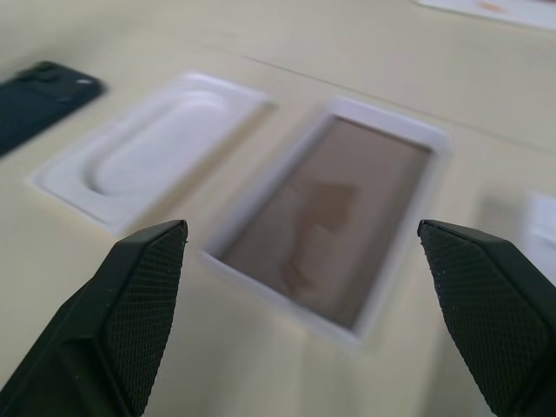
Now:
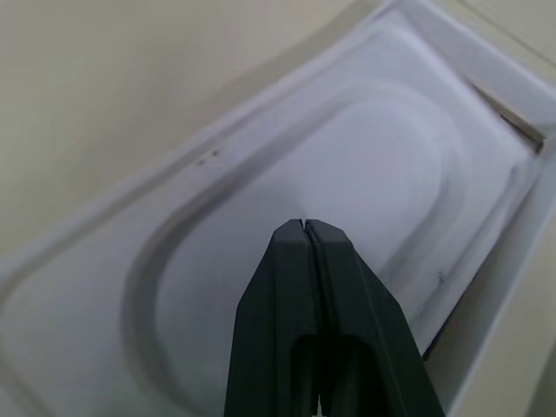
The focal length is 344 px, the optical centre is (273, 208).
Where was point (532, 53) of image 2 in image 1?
[420, 109]
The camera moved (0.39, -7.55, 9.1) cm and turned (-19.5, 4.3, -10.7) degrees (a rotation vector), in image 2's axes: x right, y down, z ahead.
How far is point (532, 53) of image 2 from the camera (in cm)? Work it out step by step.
Match in image 1: (420, 109)
Lens distortion: small
Without the rotation = (420, 109) rotated by (19.5, -4.3, 10.7) degrees = (440, 2)
Disparity in x = 440 - 532 = -92 px
Pixels from centre = 440 - 273 = 167 px
Depth = (focal length · move right - pixels from centre · move ahead) / disparity = (344 · 0.39 - 167 · 9.1) / (-92) = (134.16 - 1519.7) / (-92) = -1385.54 / (-92) = 15.1 cm
